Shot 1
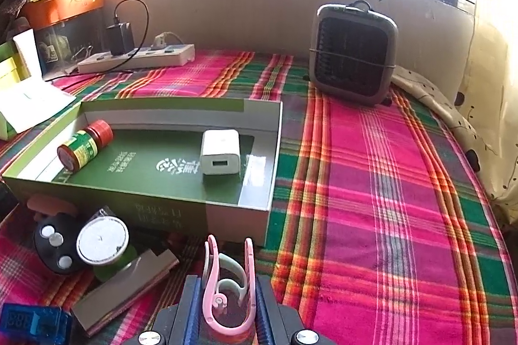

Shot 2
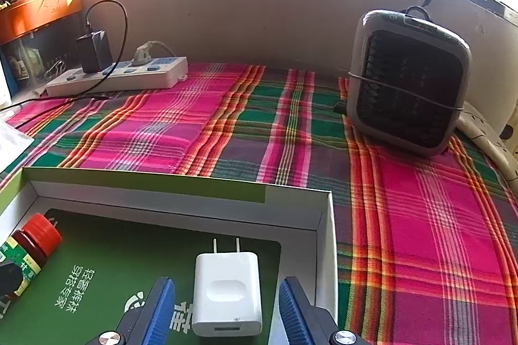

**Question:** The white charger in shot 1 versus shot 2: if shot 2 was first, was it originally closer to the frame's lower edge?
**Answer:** Yes.

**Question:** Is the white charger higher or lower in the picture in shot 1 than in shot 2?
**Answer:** Higher.

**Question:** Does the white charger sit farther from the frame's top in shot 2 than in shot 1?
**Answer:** Yes.

